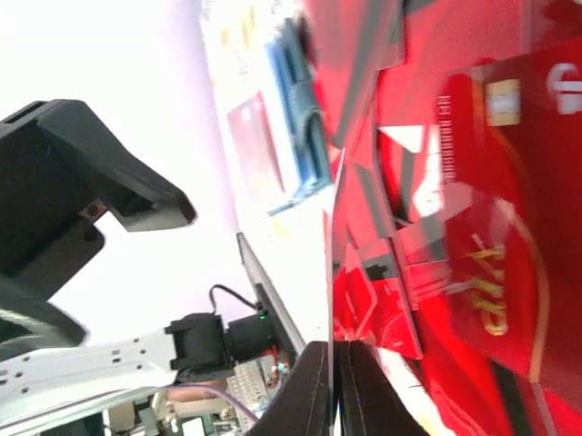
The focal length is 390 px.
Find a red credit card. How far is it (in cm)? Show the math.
Pixel: (531, 153)
Endpoints: (525, 55), (541, 384)
Apparent size = √((541 - 525)² + (384 - 55)²) = 329 px
True size ≈ 8.6 cm
Depth = focal length · true size / apparent size = 390 · 8.6 / 329 = 10.2 cm
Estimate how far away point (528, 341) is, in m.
0.108
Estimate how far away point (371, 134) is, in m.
0.168
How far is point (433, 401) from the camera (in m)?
0.171
